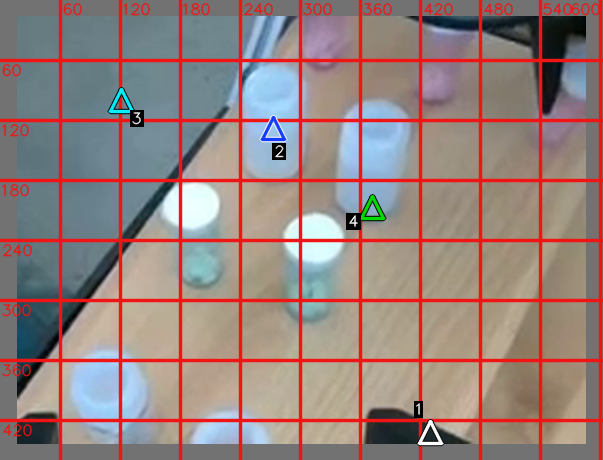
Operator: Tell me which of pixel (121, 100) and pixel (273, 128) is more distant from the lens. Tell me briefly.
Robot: Pixel (121, 100), by depth.
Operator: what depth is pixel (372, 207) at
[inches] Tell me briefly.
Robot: 17.5 in, roughly.
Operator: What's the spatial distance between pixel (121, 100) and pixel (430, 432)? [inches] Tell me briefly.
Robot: 67.3 in or so.
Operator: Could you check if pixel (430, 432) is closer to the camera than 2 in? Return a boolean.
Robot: false
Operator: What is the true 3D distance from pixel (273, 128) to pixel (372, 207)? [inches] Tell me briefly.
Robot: Just about 2.6 in.
